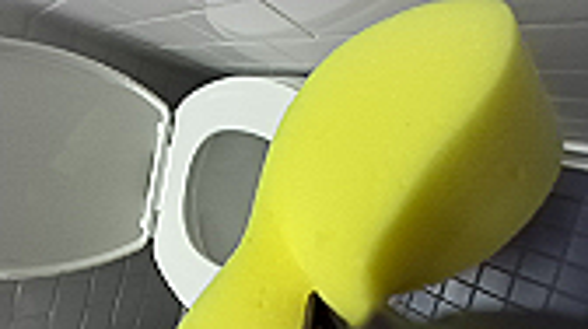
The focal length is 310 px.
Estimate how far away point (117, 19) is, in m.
0.448
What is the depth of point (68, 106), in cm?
49.7
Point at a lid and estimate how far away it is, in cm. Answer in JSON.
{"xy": [85, 120], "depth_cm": 51.4}
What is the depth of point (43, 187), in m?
0.490
